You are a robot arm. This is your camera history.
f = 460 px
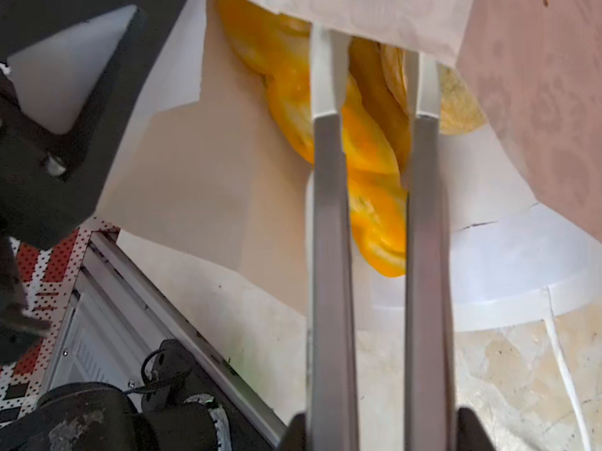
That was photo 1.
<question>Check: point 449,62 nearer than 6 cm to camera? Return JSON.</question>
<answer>{"answer": false}</answer>
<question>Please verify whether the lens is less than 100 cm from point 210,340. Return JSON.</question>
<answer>{"answer": true}</answer>
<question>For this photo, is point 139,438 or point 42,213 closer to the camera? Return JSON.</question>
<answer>{"answer": "point 42,213"}</answer>
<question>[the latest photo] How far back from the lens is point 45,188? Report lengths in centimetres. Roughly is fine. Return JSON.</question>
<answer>{"answer_cm": 15}</answer>
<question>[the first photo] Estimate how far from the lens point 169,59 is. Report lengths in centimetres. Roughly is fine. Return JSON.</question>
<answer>{"answer_cm": 17}</answer>
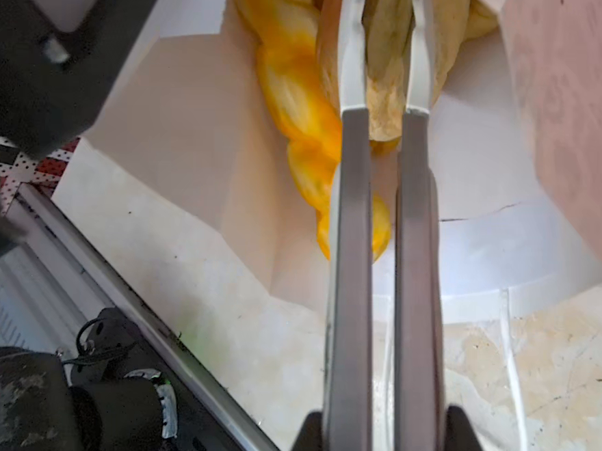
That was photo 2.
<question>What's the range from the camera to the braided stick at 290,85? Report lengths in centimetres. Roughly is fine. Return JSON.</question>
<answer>{"answer_cm": 19}</answer>
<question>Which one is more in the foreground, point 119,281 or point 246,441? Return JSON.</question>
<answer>{"answer": "point 246,441"}</answer>
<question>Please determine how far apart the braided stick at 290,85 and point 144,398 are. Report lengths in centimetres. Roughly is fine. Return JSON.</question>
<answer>{"answer_cm": 26}</answer>
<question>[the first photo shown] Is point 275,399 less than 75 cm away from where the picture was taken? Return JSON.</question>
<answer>{"answer": true}</answer>
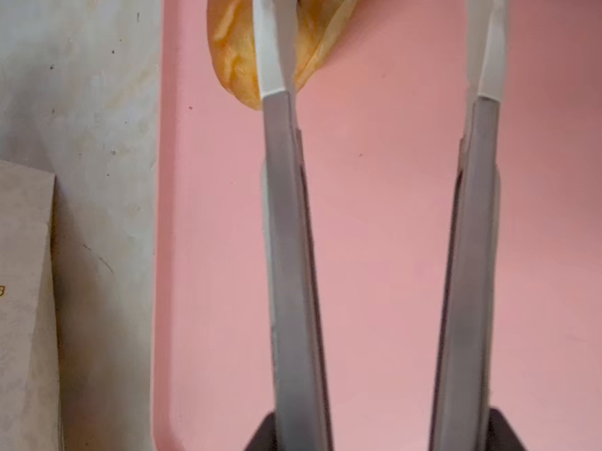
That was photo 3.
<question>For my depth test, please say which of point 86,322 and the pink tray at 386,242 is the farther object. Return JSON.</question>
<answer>{"answer": "point 86,322"}</answer>
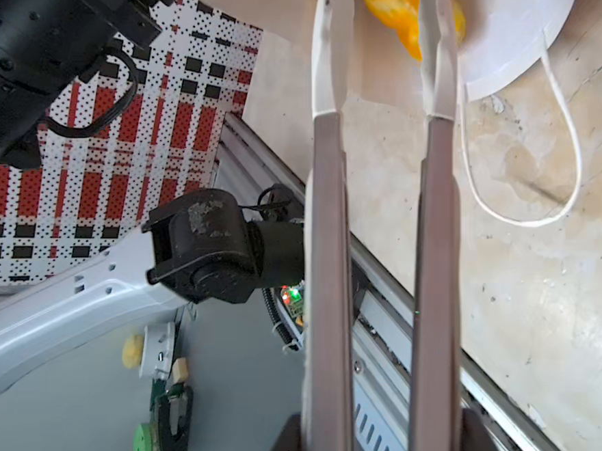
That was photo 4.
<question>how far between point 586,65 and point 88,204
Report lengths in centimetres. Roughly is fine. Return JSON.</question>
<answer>{"answer_cm": 66}</answer>
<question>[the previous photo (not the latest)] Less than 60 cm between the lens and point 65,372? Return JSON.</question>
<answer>{"answer": true}</answer>
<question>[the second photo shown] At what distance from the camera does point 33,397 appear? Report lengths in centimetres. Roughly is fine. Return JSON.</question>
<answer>{"answer_cm": 29}</answer>
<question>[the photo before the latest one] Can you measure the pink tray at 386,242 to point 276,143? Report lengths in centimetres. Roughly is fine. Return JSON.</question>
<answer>{"answer_cm": 13}</answer>
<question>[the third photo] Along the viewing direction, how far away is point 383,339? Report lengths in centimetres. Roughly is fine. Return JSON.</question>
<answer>{"answer_cm": 22}</answer>
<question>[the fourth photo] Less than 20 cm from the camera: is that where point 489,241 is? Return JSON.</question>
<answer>{"answer": false}</answer>
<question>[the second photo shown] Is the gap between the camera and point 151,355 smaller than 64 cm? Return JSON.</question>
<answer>{"answer": true}</answer>
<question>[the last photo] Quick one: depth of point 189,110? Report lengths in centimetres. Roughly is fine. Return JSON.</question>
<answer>{"answer_cm": 70}</answer>
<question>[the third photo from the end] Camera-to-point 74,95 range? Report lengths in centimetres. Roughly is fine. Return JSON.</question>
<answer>{"answer_cm": 13}</answer>
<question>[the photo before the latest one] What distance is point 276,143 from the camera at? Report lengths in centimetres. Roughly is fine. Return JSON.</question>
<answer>{"answer_cm": 10}</answer>
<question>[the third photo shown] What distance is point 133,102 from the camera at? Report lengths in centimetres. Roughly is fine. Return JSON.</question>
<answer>{"answer_cm": 35}</answer>
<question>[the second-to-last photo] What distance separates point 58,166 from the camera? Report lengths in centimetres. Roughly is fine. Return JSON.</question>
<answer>{"answer_cm": 42}</answer>
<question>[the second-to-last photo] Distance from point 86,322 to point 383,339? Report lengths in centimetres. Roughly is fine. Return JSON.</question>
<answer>{"answer_cm": 26}</answer>
